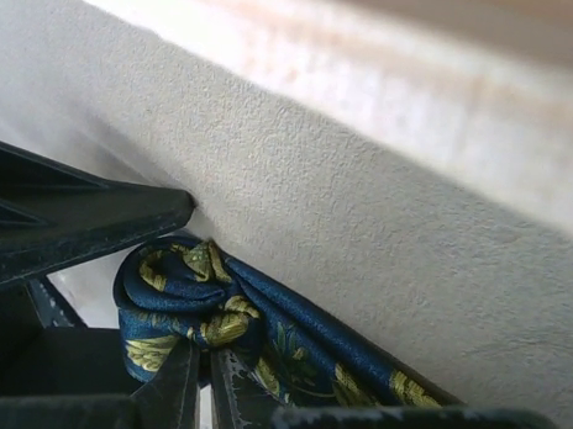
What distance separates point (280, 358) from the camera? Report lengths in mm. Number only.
138
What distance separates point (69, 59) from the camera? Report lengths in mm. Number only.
168
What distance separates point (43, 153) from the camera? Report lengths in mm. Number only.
235
